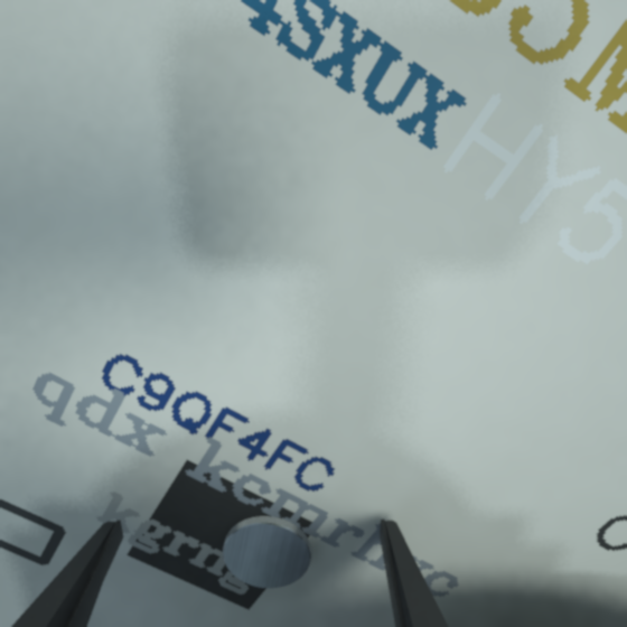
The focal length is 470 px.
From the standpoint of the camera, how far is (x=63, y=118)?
0.068 metres

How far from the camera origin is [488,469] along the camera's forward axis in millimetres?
88

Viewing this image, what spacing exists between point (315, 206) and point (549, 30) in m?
0.039

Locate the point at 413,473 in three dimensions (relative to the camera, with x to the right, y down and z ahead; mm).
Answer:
(19, 30, 89)

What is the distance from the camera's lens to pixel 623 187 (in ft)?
0.225

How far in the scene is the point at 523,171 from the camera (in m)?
0.068

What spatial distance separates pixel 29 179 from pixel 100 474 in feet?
0.183

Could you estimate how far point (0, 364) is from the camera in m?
0.083

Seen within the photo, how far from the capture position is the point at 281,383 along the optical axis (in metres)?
0.083

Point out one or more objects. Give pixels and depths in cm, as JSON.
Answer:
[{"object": "coin", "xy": [267, 552], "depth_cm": 9.5}]

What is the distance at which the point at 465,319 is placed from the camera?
77 millimetres

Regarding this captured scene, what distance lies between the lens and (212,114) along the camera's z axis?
0.219 ft

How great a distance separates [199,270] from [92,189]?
0.020 metres

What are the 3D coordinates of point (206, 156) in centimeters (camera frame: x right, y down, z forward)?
(-1.6, -2.3, 6.9)

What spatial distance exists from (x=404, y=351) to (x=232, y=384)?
0.101ft
